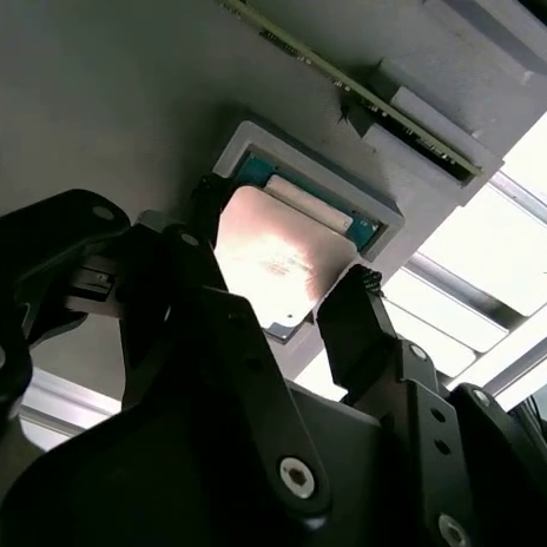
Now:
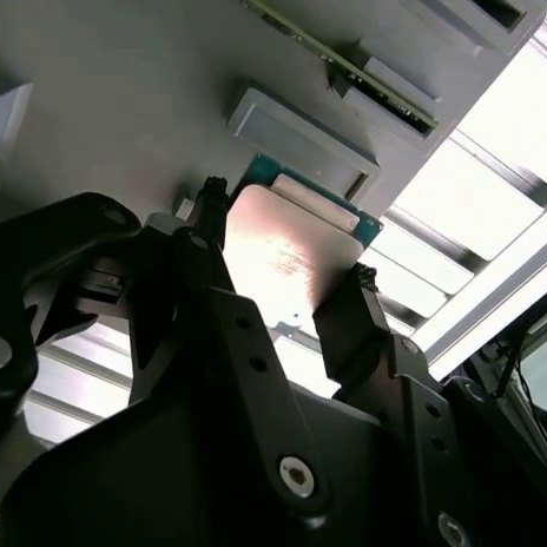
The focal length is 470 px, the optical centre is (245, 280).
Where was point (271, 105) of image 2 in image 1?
[271, 141]
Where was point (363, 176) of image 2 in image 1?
[383, 226]
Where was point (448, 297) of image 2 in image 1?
[478, 355]
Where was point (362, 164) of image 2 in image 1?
[381, 211]
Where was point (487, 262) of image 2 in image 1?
[525, 318]
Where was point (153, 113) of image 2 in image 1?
[125, 148]
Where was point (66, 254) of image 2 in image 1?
on the gripper
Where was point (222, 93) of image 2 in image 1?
[209, 125]
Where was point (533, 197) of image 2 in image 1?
out of view
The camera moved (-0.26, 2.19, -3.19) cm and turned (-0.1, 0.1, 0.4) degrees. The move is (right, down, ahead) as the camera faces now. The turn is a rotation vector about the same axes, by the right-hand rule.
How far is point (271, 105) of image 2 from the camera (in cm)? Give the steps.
Same point in image 1: (271, 141)
Lens distortion: small
With the camera's turn undone = (271, 141) rotated by (0.1, -0.1, -0.4) degrees = (269, 140)
Disparity in y = 140 - 105 = 35 px
Pixels from centre = 140 - 280 = -140 px
Depth = (focal length * move down - pixels from centre * move ahead) / disparity = (470 * 2.19 - (-140) * (-3.19)) / 35 = (1029.3 - 446.6) / 35 = 582.7 / 35 = 16.6 cm
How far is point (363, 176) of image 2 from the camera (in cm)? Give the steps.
Same point in image 1: (383, 226)
Lens distortion: small
With the camera's turn undone = (383, 226) rotated by (0.1, -0.1, -0.4) degrees = (382, 224)
Disparity in y = 224 - 176 = 48 px
Pixels from centre = 224 - 280 = -56 px
Depth = (focal length * move down - pixels from centre * move ahead) / disparity = (470 * 2.19 - (-56) * (-3.19)) / 48 = (1029.3 - 178.64) / 48 = 850.66 / 48 = 17.7 cm
